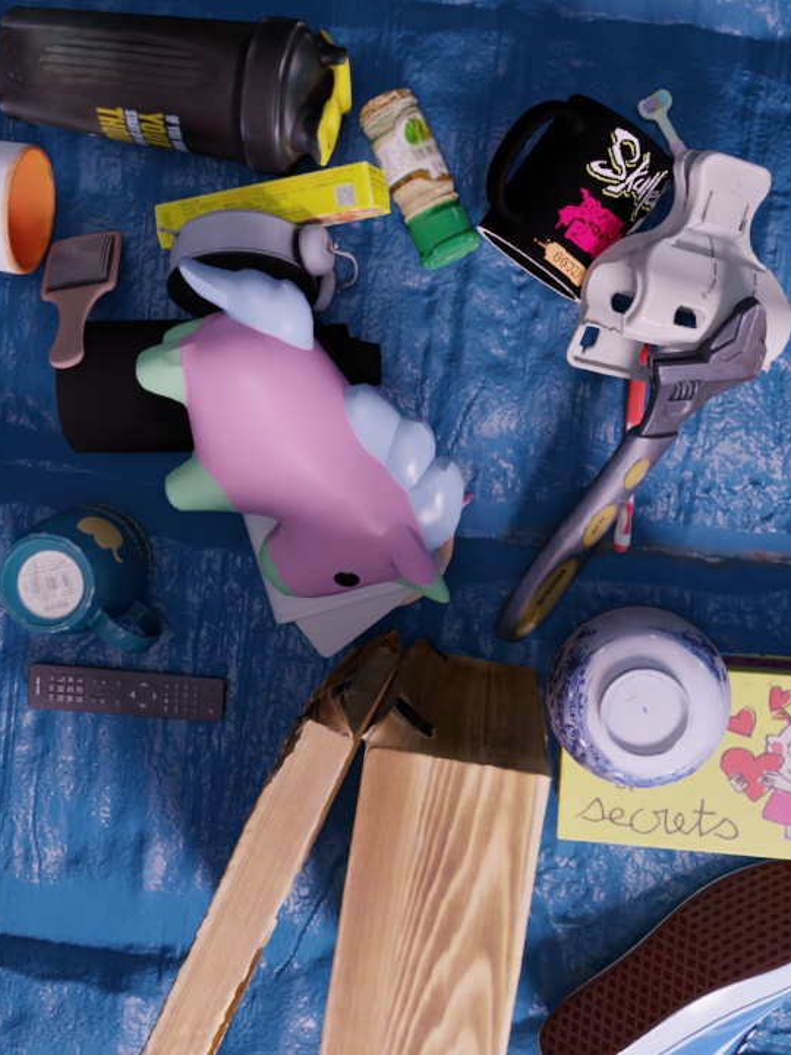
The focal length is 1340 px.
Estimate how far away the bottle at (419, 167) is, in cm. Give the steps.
Endpoints: (378, 95), (454, 262)
Actual size: about 11.8 cm
Size in pixels = sqrt((454 - 378)^2 + (262 - 95)^2) = 183 px
Distance = focal length * actual size / size in pixels = 1340 * 11.8 / 183 = 86.4 cm
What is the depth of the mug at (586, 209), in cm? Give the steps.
Endpoints: (626, 118), (511, 259)
Actual size: about 11.1 cm
Size in pixels = sqrt((626 - 511)^2 + (259 - 118)^2) = 182 px
Distance = focal length * actual size / size in pixels = 1340 * 11.1 / 182 = 81.7 cm
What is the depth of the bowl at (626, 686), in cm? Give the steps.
Endpoints: (544, 698), (731, 698)
Actual size: about 11.2 cm
Size in pixels = 731 - 544 = 187 px
Distance = focal length * actual size / size in pixels = 1340 * 11.2 / 187 = 80.3 cm
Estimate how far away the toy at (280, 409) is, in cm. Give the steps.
Endpoints: (188, 322), (446, 601)
Actual size: about 21.9 cm
Size in pixels = sqrt((446 - 188)^2 + (601 - 322)^2) = 380 px
Distance = focal length * actual size / size in pixels = 1340 * 21.9 / 380 = 77.2 cm
